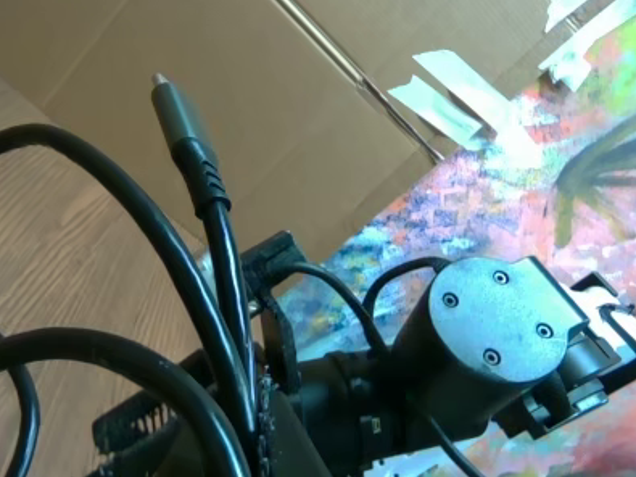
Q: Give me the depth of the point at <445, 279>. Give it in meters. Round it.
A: Depth: 0.23 m.
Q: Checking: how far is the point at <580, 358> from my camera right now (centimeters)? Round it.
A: 30 cm or so.
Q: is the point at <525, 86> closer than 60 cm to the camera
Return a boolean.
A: False
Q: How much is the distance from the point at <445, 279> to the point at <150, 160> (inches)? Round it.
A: Roughly 32 in in a straight line.
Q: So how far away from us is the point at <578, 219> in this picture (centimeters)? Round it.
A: Close to 112 cm.
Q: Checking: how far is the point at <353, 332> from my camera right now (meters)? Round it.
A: 1.21 m or so.
